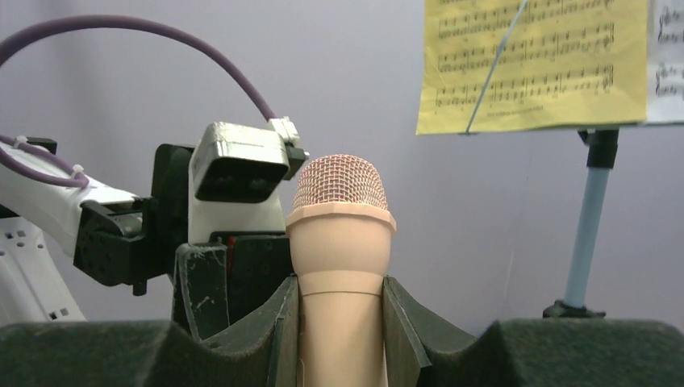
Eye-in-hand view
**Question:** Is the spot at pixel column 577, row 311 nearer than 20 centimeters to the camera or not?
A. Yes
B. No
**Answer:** B. No

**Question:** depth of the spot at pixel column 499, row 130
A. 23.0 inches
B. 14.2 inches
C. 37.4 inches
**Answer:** B. 14.2 inches

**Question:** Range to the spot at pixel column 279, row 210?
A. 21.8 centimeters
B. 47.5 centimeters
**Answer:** A. 21.8 centimeters

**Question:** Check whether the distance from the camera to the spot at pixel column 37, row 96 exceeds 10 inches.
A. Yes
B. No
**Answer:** A. Yes

